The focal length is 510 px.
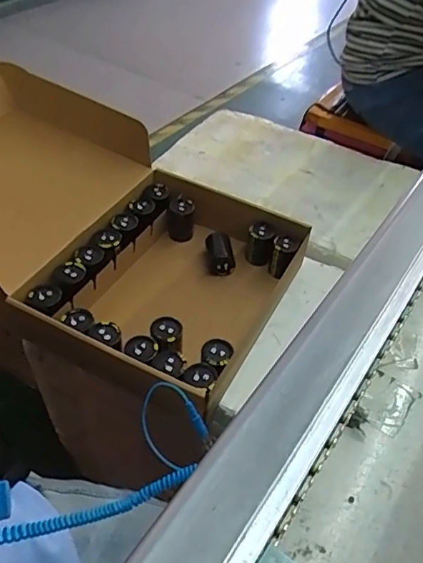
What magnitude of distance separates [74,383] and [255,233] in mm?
334

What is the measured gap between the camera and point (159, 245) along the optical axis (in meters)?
0.726

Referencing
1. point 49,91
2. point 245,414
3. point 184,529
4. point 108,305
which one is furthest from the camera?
point 49,91

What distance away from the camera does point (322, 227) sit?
0.782 m

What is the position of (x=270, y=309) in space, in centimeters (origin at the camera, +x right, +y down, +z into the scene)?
(7.8, 3.7, 66.1)

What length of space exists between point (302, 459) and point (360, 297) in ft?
0.417

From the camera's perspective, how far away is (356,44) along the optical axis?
109.0 cm

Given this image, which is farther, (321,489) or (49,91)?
(49,91)

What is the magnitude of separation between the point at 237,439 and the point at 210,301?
15.70 inches

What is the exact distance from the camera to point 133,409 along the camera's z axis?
0.675m

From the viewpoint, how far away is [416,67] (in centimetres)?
101.0

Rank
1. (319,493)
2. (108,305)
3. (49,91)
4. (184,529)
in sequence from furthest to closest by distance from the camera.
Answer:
(49,91) > (108,305) > (319,493) > (184,529)

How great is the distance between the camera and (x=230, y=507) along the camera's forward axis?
23.9 cm

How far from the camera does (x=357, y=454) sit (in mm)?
384

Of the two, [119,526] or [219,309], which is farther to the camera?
[219,309]

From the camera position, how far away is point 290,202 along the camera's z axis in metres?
0.825

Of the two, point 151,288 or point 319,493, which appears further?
point 151,288

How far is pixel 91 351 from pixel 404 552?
339 mm

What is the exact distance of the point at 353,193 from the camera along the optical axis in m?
0.827

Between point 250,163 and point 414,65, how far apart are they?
0.427m

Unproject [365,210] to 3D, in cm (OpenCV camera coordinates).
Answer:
(24.3, -11.2, 79.7)

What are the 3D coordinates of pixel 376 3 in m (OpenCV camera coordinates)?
(0.334, -0.563, 1.031)

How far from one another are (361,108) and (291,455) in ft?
3.432
